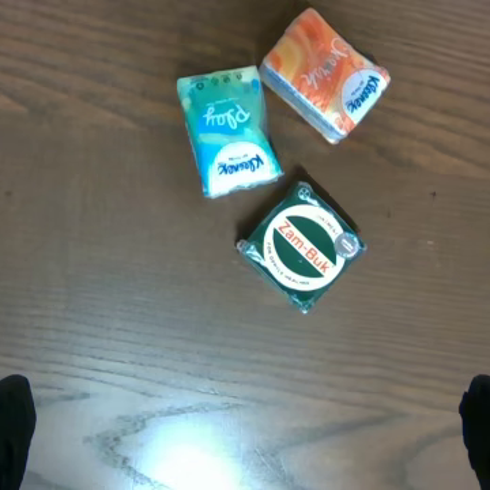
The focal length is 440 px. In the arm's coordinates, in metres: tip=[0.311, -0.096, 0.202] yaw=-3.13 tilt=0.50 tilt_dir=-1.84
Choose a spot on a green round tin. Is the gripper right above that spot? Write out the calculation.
Green round tin: pixel (302, 245)
Spot straight below the gripper: (199, 301)
Error right in the image ≈ 0.066 m
Error up in the image ≈ 0.038 m
Image right, in the arm's axes = (cos(yaw), sin(yaw)) = (cos(-3.13), sin(-3.13)) = (-1.000, -0.012)
Image up, in the arm's axes = (-sin(yaw), cos(yaw)) = (0.012, -1.000)
Move = error right * image right + error up * image up = 0.066 * (-1.000, -0.012) + 0.038 * (0.012, -1.000) = (-0.066, -0.039) m
Target = tip + move = (0.311, -0.096) + (-0.066, -0.039) = (0.245, -0.135) m
Distance to move = sqrt((-0.066)^2 + (-0.039)^2) = 0.077 m
Lined up (within 0.02 m)? 0.077 >= 0.02, so no
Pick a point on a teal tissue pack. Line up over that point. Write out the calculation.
Teal tissue pack: pixel (225, 132)
Spot straight below the gripper: (199, 301)
Error right in the image ≈ 0.013 m
Error up in the image ≈ 0.108 m
Image right, in the arm's axes = (cos(yaw), sin(yaw)) = (cos(-3.13), sin(-3.13)) = (-1.000, -0.012)
Image up, in the arm's axes = (-sin(yaw), cos(yaw)) = (0.012, -1.000)
Move = error right * image right + error up * image up = 0.013 * (-1.000, -0.012) + 0.108 * (0.012, -1.000) = (-0.012, -0.108) m
Target = tip + move = (0.311, -0.096) + (-0.012, -0.108) = (0.299, -0.204) m
Distance to move = sqrt((-0.012)^2 + (-0.108)^2) = 0.109 m
Lined up already (within 0.02 m)? 0.109 >= 0.02, so no
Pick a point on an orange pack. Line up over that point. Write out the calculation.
Orange pack: pixel (324, 78)
Spot straight below the gripper: (199, 301)
Error right in the image ≈ 0.078 m
Error up in the image ≈ 0.146 m
Image right, in the arm's axes = (cos(yaw), sin(yaw)) = (cos(-3.13), sin(-3.13)) = (-1.000, -0.012)
Image up, in the arm's axes = (-sin(yaw), cos(yaw)) = (0.012, -1.000)
Move = error right * image right + error up * image up = 0.078 * (-1.000, -0.012) + 0.146 * (0.012, -1.000) = (-0.076, -0.147) m
Target = tip + move = (0.311, -0.096) + (-0.076, -0.147) = (0.235, -0.243) m
Distance to move = sqrt((-0.076)^2 + (-0.147)^2) = 0.165 m
Lined up already (within 0.02 m)? 0.165 >= 0.02, so no
